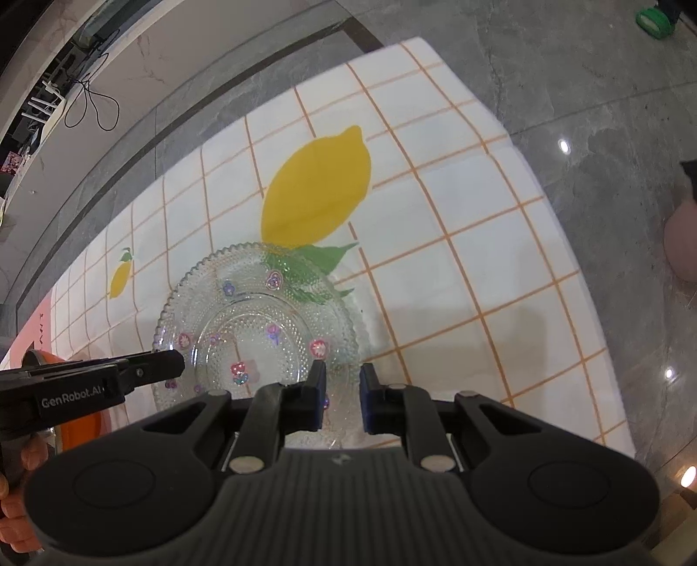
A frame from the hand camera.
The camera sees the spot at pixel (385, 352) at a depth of 17.7 centimetres.
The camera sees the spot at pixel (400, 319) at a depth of 17.7 centimetres.
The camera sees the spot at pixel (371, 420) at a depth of 9.1 centimetres.
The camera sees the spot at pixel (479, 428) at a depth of 6.6 centimetres.
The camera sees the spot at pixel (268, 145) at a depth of 22.5 centimetres.
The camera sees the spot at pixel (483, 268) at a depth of 16.7 centimetres.
